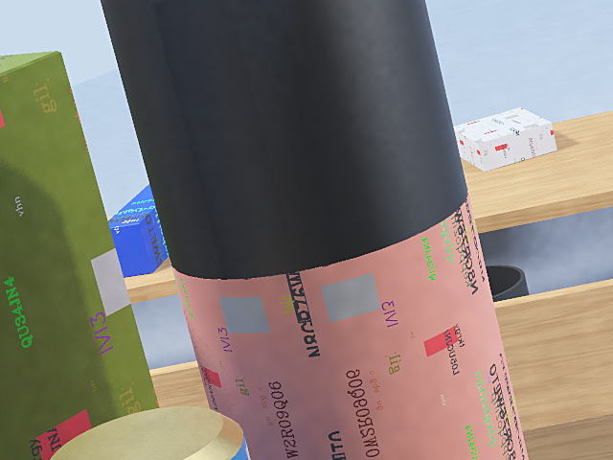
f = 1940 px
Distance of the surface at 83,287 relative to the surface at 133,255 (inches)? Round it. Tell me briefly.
About 40 inches, straight-line.

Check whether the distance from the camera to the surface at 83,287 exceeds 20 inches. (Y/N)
Y.

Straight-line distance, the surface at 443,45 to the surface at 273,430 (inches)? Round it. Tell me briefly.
Just about 195 inches.

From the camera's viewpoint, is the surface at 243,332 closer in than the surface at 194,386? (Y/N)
Y.

